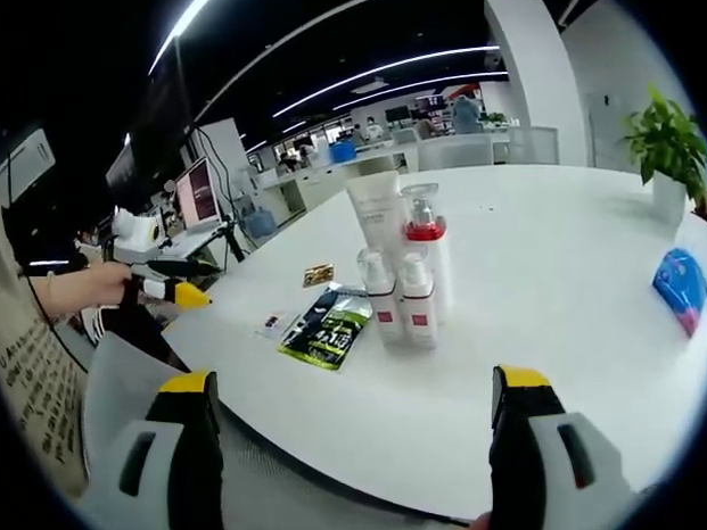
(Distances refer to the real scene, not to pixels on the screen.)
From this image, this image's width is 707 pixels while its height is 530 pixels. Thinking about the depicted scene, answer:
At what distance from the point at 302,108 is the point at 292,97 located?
575mm

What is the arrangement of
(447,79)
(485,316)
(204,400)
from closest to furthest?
1. (204,400)
2. (485,316)
3. (447,79)

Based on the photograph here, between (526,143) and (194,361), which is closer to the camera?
(194,361)

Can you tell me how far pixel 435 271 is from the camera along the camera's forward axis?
23.3 cm

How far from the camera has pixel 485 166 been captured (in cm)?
89.0

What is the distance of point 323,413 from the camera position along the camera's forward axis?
0.217 m

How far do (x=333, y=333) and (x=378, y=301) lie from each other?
0.108 metres

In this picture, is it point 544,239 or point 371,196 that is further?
point 544,239

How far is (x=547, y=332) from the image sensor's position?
19.9 centimetres

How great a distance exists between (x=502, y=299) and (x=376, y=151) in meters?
3.007

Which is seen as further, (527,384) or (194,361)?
(194,361)

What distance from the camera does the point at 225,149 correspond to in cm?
370.5

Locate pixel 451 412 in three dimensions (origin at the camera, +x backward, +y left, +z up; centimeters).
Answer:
(-17.7, -9.0, -13.6)

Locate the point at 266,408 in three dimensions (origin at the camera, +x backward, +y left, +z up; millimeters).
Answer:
(-236, 104, -172)

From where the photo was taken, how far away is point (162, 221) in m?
1.167

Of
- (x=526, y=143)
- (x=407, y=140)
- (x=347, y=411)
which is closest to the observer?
(x=347, y=411)

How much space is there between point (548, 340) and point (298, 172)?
3449mm

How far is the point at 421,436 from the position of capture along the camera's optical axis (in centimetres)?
16.6

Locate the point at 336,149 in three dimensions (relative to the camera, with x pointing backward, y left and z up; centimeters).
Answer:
(-280.0, 21.8, 147.3)

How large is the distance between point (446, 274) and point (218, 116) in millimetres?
5288

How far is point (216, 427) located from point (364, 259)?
0.185 meters

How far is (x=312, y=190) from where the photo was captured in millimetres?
2982

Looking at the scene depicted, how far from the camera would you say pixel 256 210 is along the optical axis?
137.41 inches
